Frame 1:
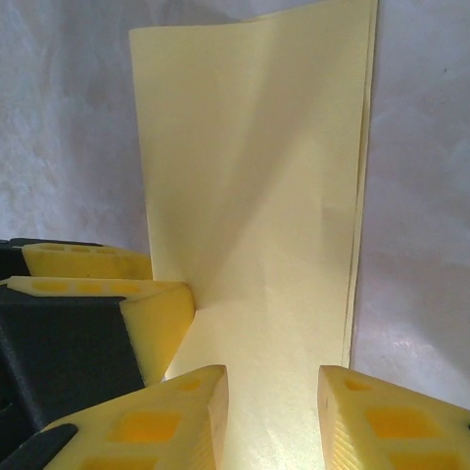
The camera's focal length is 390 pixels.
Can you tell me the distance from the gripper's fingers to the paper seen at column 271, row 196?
6.0 cm
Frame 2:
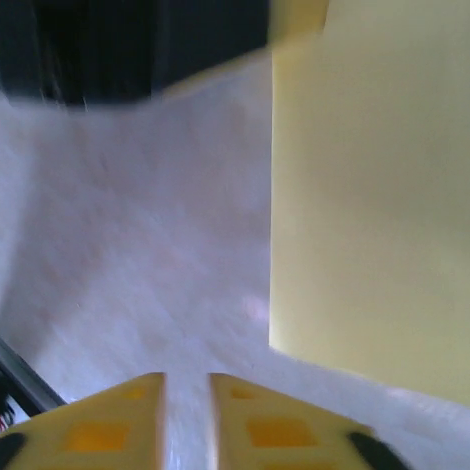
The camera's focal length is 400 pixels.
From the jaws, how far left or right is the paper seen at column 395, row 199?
7.8 cm to the right
